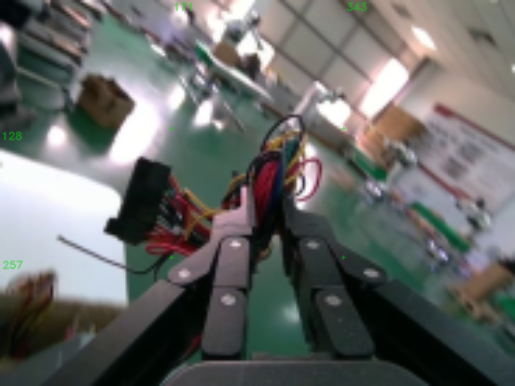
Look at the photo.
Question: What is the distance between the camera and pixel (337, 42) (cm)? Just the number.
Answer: 791

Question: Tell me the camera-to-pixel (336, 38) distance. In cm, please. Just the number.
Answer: 784

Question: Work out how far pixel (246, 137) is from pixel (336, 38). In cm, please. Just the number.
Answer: 385

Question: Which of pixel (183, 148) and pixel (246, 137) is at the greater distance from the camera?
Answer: pixel (246, 137)

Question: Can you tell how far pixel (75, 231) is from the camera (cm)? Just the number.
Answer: 89

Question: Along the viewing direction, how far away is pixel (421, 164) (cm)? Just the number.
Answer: 795

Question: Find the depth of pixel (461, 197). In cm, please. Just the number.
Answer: 720

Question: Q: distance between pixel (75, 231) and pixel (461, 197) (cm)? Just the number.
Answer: 779

